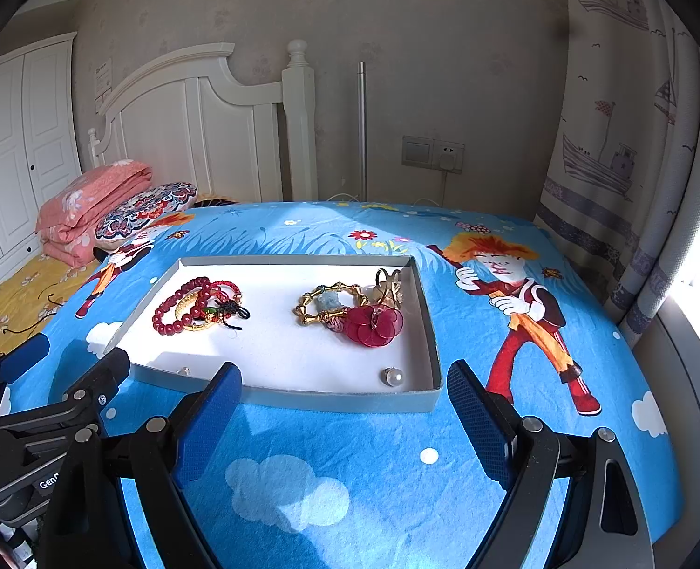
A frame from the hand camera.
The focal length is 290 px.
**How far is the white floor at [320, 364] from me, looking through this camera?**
Around 235 mm.

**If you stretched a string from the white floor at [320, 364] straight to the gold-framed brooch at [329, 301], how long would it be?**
Around 69 mm.

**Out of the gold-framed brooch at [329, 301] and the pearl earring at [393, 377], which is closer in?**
The pearl earring.

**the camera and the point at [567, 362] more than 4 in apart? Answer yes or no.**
Yes.

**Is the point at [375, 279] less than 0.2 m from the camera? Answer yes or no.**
No.

